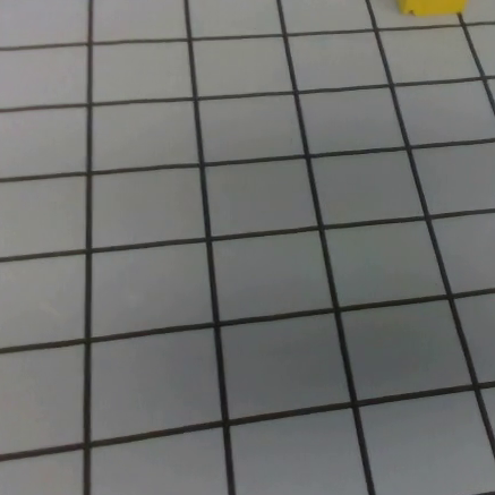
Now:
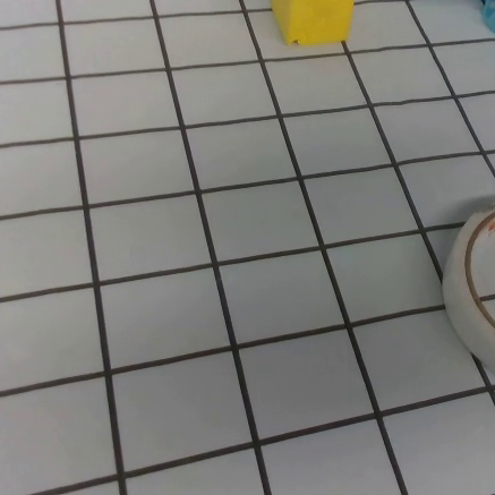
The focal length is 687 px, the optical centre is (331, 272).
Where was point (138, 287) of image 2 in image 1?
[248, 244]
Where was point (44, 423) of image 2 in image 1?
[158, 365]
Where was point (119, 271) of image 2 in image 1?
[230, 228]
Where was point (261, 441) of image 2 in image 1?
[359, 402]
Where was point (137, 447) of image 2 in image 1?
[242, 396]
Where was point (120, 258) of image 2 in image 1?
[233, 217]
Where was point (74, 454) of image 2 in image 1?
[183, 397]
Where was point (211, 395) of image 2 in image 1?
[313, 353]
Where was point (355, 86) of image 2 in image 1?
[469, 58]
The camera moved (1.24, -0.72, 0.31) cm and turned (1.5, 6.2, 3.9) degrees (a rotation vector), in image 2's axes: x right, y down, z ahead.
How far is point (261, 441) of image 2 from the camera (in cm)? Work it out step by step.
Same point in image 1: (359, 402)
Lens distortion: small
Without the rotation = (359, 402) rotated by (-1.5, -6.2, -3.9) degrees = (294, 421)
Disparity in x = 294 - 261 = 33 px
Pixels from centre = 294 - 331 = -37 px
Depth = (focal length * move right - pixels from centre * move ahead) / disparity = (687 * 1.24 - (-37) * 0.31) / 33 = (851.88 - (-11.47)) / 33 = 863.35 / 33 = 26.2 cm
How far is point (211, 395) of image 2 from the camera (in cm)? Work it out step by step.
Same point in image 1: (313, 353)
Lens distortion: small
Without the rotation = (313, 353) rotated by (-1.5, -6.2, -3.9) degrees = (244, 376)
Disparity in x = 244 - 211 = 33 px
Pixels from centre = 244 - 331 = -87 px
Depth = (focal length * move right - pixels from centre * move ahead) / disparity = (687 * 1.24 - (-87) * 0.31) / 33 = (851.88 - (-26.97)) / 33 = 878.85 / 33 = 26.6 cm
